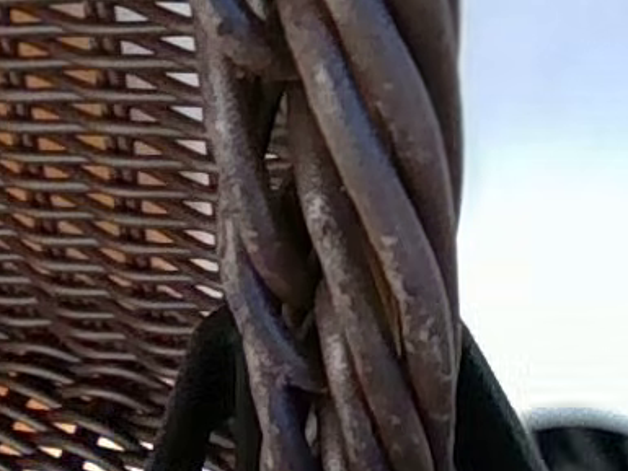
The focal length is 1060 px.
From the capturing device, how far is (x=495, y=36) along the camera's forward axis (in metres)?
0.382

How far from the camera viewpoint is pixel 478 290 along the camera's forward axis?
42.1 centimetres

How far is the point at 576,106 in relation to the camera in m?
0.377

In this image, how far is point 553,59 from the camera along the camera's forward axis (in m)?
0.376

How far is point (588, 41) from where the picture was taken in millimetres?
367
